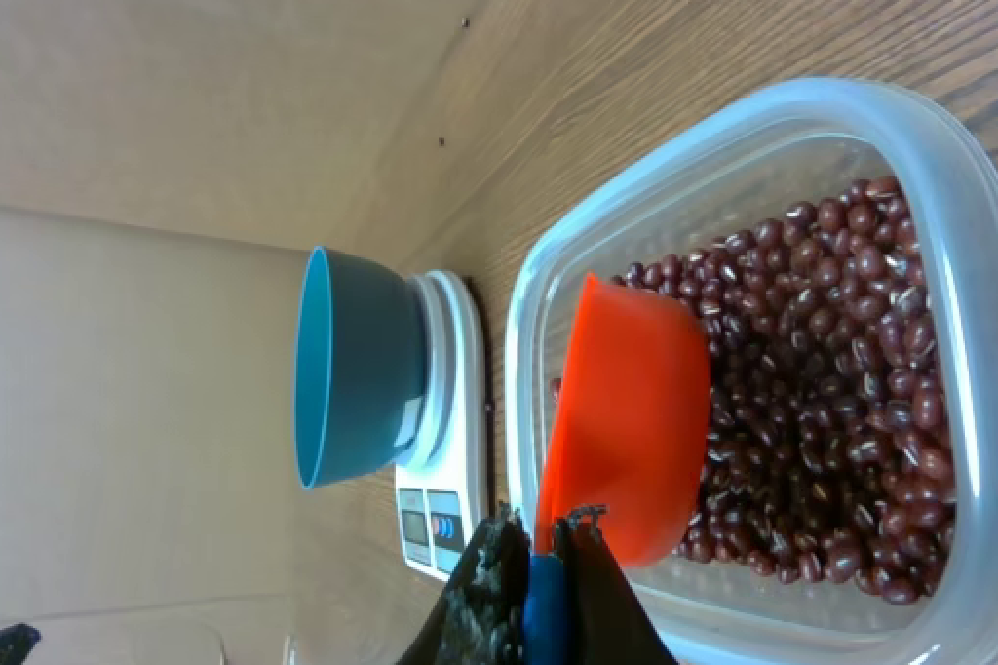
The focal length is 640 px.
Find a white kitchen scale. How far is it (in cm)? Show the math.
Pixel: (439, 472)
Edges: (442, 272), (442, 580)
Span in pixels = 580 - 272 = 308 px
True span ≈ 21.4 cm
Depth = focal length × true span / span in pixels = 640 × 21.4 / 308 = 44.5 cm
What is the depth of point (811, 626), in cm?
12.1
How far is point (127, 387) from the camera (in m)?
1.03
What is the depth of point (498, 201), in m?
0.44
